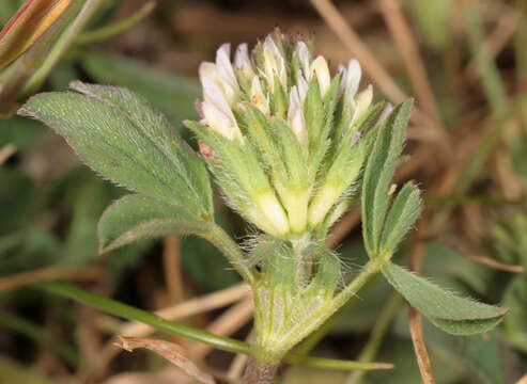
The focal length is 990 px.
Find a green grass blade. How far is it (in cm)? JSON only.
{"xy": [189, 330], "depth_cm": 5.8}
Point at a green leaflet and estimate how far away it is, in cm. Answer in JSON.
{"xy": [126, 144], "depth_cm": 5.4}
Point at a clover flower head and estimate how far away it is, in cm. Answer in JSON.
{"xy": [283, 133], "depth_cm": 5.1}
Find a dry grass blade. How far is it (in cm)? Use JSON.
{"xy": [482, 258], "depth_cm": 6.8}
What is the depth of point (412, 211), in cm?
5.2
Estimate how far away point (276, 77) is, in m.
0.05
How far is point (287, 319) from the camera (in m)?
0.05
